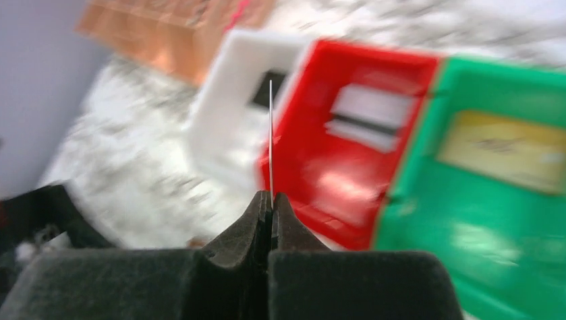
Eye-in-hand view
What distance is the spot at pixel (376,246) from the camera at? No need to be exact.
Approximately 23 cm.

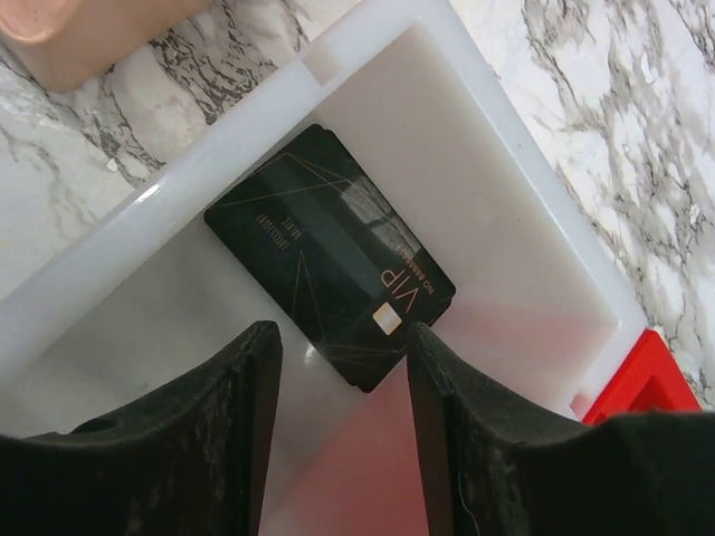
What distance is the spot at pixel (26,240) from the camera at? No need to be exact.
Approximately 15 cm.

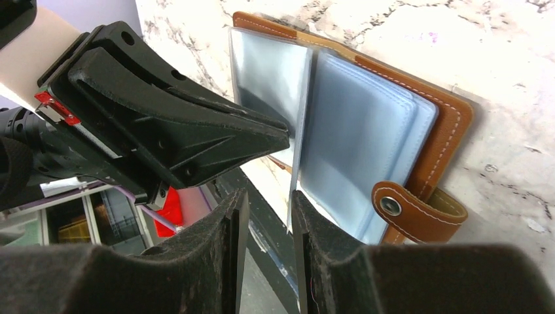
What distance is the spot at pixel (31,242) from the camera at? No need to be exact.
Approximately 210 cm.

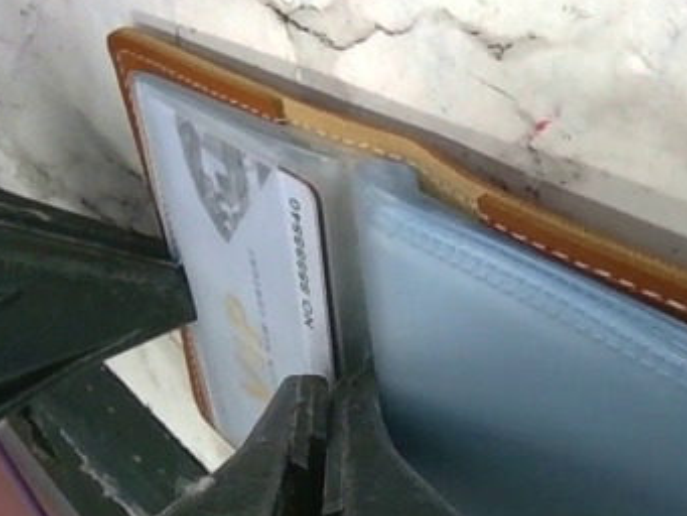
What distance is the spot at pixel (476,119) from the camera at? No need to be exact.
Approximately 12 cm.

